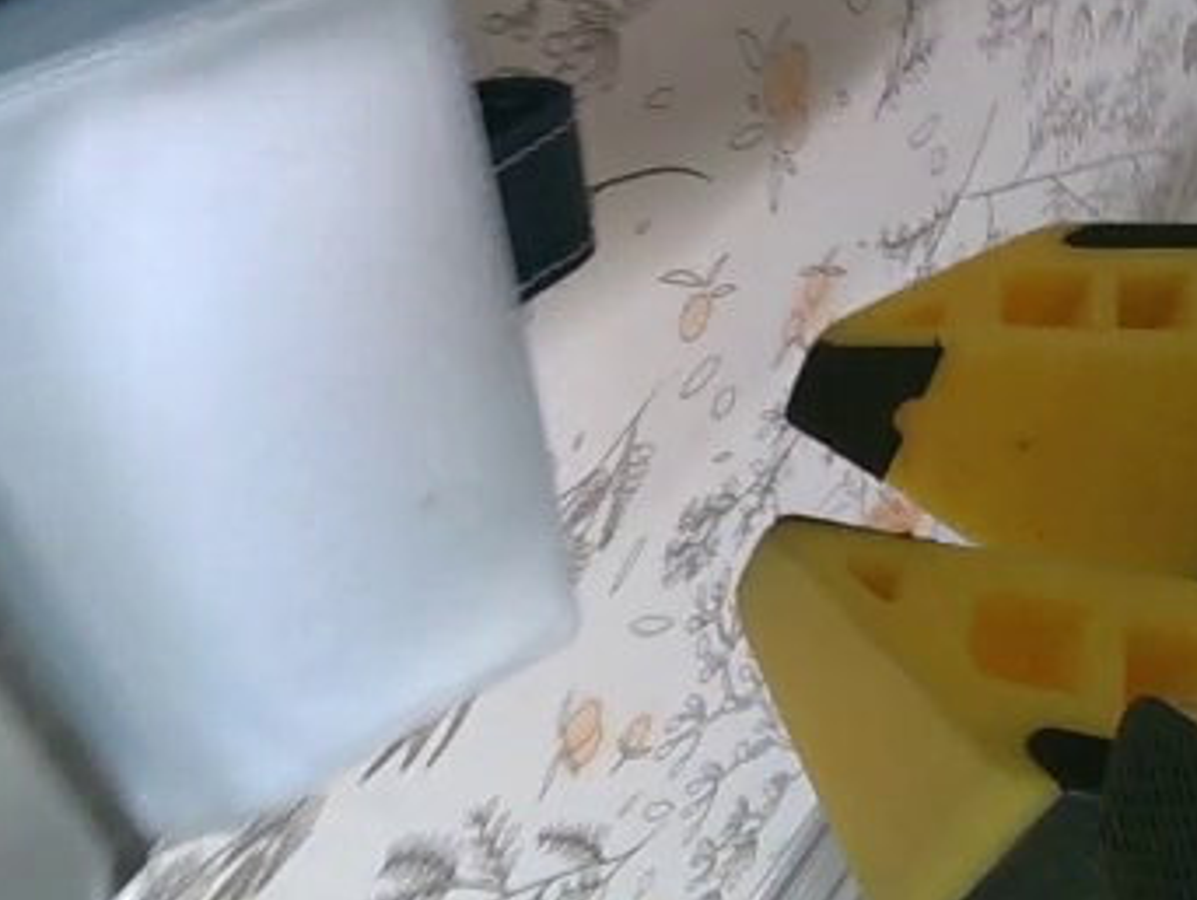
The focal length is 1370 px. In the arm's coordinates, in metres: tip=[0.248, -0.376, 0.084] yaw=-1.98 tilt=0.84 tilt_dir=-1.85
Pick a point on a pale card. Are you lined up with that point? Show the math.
Pale card: at (187, 369)
Spot straight below the gripper: (83, 500)
Offset right in the image ≈ 0.010 m
Offset up in the image ≈ 0.011 m
Image right, in the arm's axes = (cos(yaw), sin(yaw)) = (cos(-1.98), sin(-1.98)) = (-0.398, -0.917)
Image up, in the arm's axes = (-sin(yaw), cos(yaw)) = (0.917, -0.398)
Move = offset right · image right + offset up · image up = 0.010 · (-0.398, -0.917) + 0.011 · (0.917, -0.398) = (0.006, -0.014) m
Target = tip + move = (0.248, -0.376) + (0.006, -0.014) = (0.254, -0.390) m
Distance to move = √(0.006² + (-0.014)²) = 0.015 m
Lined up (within 0.02 m)? 0.015 < 0.02, so yes
